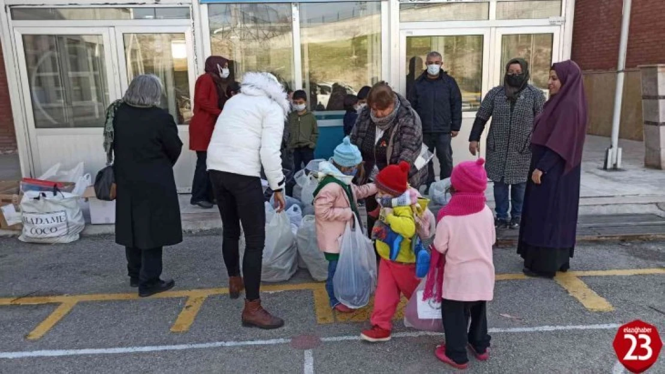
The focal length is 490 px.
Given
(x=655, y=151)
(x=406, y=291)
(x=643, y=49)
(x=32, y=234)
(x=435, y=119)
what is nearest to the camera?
(x=406, y=291)

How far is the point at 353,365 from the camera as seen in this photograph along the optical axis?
2.93m

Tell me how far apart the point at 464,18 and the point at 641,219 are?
3.44 m

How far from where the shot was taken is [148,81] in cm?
360

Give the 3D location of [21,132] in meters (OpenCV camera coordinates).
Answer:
(-4.23, -0.74, 6.71)

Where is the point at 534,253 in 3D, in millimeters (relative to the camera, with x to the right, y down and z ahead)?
(1694, 557, 4129)

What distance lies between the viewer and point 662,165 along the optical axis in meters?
7.41

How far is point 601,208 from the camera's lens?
5.77 m

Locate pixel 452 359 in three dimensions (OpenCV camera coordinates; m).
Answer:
(0.70, 1.01, 2.88)

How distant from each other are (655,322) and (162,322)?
134 inches

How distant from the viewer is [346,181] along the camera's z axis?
3420 millimetres

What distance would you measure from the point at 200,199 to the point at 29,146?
8.88 feet

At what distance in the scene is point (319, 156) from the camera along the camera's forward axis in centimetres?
711

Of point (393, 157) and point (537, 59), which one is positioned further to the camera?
point (537, 59)

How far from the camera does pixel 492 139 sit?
5004 millimetres

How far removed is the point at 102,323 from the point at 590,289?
370cm

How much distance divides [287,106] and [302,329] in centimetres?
153

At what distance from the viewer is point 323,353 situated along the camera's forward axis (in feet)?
10.1

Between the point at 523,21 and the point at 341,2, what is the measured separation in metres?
2.57

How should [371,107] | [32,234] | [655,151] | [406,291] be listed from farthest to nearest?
[655,151] → [32,234] → [371,107] → [406,291]

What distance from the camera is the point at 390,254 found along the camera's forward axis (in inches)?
120

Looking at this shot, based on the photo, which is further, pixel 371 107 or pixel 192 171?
pixel 192 171

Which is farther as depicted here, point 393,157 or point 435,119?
point 435,119
